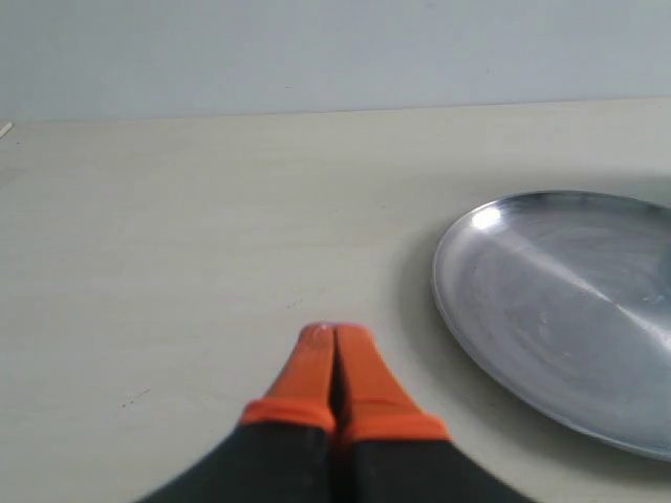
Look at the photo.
(1) From this vantage point, how far off is point (210, 409)? [cm] Round it. Number only.
Solution: 31
(2) Judging from the image, how far is the steel plate @ (566, 304) from point (372, 275)? [cm] Round it. Number only.
Solution: 14
(3) How far off is point (210, 409) from point (293, 141)? [cm] Round it. Number only.
Solution: 36
(4) Is point (377, 59) less than 30 cm from the camera?
Solution: no
(5) Pick the nearer of point (293, 141) and the steel plate @ (566, 304).
Solution: steel plate @ (566, 304)
(6) which one is more distant point (372, 275) or point (367, 50)
Solution: point (367, 50)
